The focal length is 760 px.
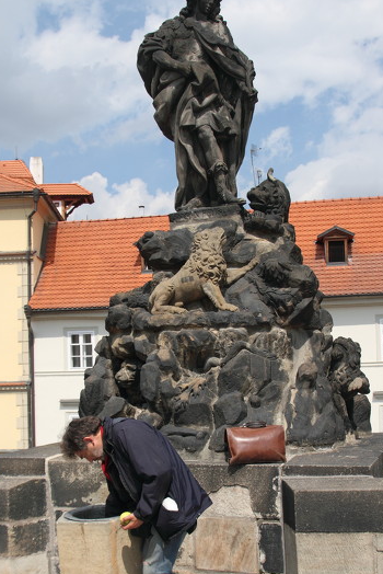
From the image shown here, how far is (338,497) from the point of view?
12.8 ft

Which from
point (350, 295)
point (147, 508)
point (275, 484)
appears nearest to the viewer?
point (147, 508)

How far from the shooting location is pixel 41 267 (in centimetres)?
2579

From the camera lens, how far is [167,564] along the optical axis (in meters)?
3.76

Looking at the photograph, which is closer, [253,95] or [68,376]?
[253,95]

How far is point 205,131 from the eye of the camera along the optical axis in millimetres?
7264

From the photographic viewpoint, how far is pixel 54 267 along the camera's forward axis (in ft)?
84.0

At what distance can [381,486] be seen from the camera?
3.88 meters

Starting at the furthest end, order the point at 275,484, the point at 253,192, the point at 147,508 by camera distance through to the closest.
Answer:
the point at 253,192 > the point at 275,484 > the point at 147,508

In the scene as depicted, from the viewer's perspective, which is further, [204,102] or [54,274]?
[54,274]

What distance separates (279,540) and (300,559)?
0.48m

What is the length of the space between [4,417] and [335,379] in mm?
19590

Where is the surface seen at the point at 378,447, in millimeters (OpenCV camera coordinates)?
(1350, 1160, 5507)

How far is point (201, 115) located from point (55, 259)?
1908 centimetres

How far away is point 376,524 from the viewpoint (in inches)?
151

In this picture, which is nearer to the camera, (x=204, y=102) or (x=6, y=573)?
(x=6, y=573)

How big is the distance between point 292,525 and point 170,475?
86cm

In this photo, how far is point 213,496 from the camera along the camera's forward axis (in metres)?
4.55

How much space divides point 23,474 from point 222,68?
169 inches

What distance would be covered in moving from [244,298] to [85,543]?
2.88m

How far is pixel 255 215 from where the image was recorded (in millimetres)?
6790

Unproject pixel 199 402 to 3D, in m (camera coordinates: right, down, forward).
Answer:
(0.06, 0.83, 5.49)

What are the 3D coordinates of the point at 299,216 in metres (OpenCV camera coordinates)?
(3.59, -2.35, 25.80)
